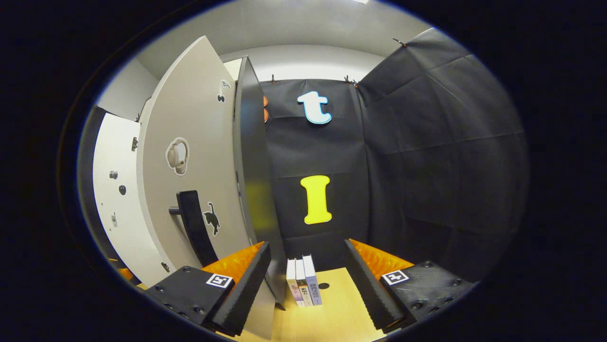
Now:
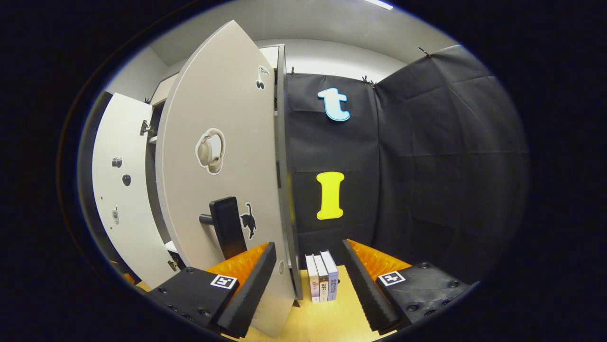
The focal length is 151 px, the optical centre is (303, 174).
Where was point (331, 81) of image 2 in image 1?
[311, 85]
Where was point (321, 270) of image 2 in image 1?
[300, 274]
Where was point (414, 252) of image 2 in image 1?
[410, 253]
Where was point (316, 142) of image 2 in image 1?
[297, 147]
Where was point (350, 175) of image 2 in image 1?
[336, 178]
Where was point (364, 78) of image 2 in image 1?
[346, 78]
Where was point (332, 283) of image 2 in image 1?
[312, 288]
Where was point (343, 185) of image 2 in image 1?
[329, 189]
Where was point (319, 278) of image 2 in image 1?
[297, 282]
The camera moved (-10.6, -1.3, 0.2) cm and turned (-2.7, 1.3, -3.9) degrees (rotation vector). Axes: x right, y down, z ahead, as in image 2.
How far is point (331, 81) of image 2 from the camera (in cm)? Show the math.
Match in image 1: (311, 85)
Lens distortion: too large to triangulate
Depth ≈ 86.3 cm
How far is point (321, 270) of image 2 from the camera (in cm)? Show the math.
Match in image 1: (300, 274)
Lens distortion: too large to triangulate
Depth ≈ 41.2 cm
